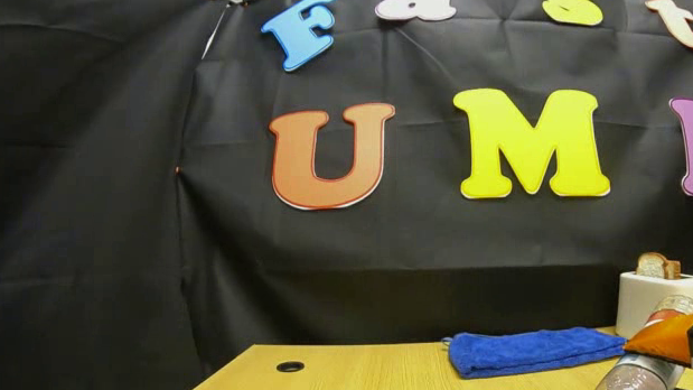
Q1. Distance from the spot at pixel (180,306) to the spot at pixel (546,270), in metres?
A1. 0.860 metres

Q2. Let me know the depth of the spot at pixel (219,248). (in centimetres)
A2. 85.6 centimetres

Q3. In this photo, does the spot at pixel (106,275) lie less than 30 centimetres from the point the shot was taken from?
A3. no

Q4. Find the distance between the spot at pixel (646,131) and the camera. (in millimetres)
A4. 634 millimetres

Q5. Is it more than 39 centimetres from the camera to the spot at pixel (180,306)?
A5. yes

